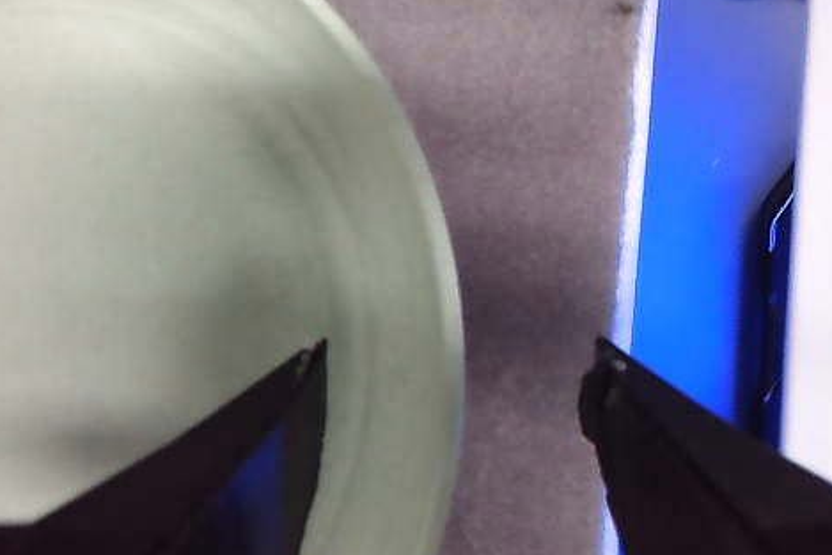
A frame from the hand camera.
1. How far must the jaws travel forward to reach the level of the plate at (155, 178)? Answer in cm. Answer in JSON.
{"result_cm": 7.7}
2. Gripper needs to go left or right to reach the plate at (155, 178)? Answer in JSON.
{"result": "left"}
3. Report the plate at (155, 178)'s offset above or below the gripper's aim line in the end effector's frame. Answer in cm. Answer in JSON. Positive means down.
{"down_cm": -0.7}
